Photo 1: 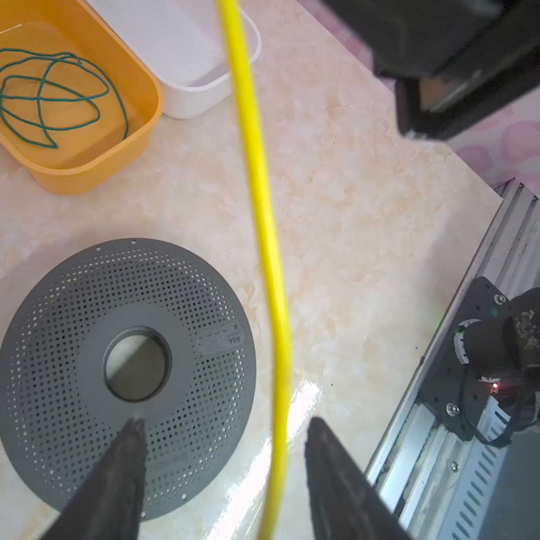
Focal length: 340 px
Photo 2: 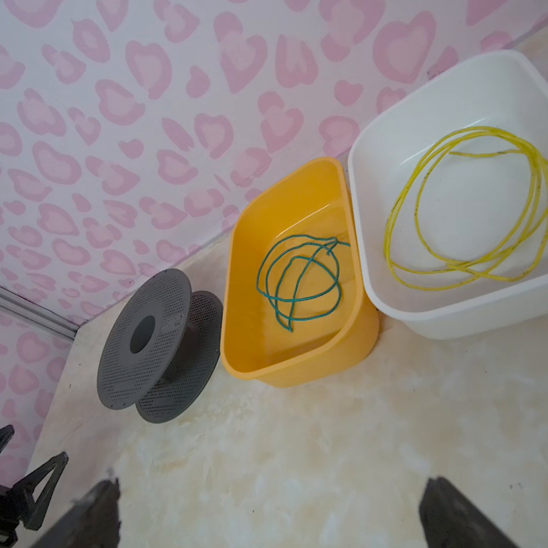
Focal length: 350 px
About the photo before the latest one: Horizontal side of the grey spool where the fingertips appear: right
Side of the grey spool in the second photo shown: left.
